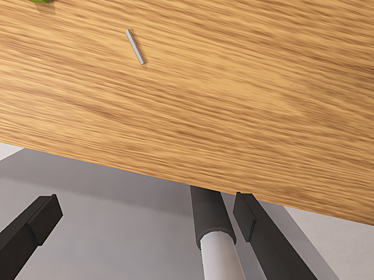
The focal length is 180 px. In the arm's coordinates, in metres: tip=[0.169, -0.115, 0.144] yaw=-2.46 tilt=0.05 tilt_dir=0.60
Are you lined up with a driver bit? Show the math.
Driver bit: at (134, 46)
Spot straight below the gripper: (168, 108)
Error right in the picture ~ -0.047 m
Error up in the picture ~ 0.088 m
Picture right, in the arm's axes = (cos(yaw), sin(yaw)) = (cos(-2.46), sin(-2.46)) = (-0.777, -0.630)
Picture up, in the arm's axes = (-sin(yaw), cos(yaw)) = (0.630, -0.777)
Move = error right * picture right + error up * picture up = -0.047 * (-0.777, -0.630) + 0.088 * (0.630, -0.777) = (0.092, -0.039) m
Goal = tip + move = (0.169, -0.115) + (0.092, -0.039) = (0.261, -0.154) m
Distance to move = sqrt(0.092**2 + (-0.039)**2) = 0.100 m
Lined up (within 0.02 m)? 0.100 >= 0.02, so no
